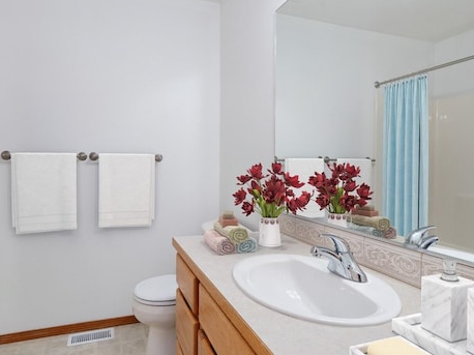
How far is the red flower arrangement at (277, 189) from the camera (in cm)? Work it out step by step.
Endpoints: (232, 195), (312, 195)
Real size ~ 35.1 cm
Size in the image = 312 - 232 = 80 px
Focal length ~ 320 px
Depth = focal length * real size / size in the image = 320 * 35.1 / 80 = 140.4 cm
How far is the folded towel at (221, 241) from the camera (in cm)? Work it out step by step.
Endpoints: (203, 234), (233, 253)
Real size ~ 14.7 cm
Size in the image = sqrt((233 - 203)**2 + (253 - 234)**2) = 36 px
Depth = focal length * real size / size in the image = 320 * 14.7 / 36 = 130.7 cm
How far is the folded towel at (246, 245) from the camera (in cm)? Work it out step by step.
Endpoints: (235, 245), (257, 245)
Real size ~ 9.2 cm
Size in the image = 257 - 235 = 22 px
Depth = focal length * real size / size in the image = 320 * 9.2 / 22 = 133.8 cm
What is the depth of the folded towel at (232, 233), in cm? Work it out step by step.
Endpoints: (216, 221), (246, 240)
Real size ~ 14.9 cm
Size in the image = sqrt((246 - 216)**2 + (240 - 221)**2) = 36 px
Depth = focal length * real size / size in the image = 320 * 14.9 / 36 = 132.4 cm
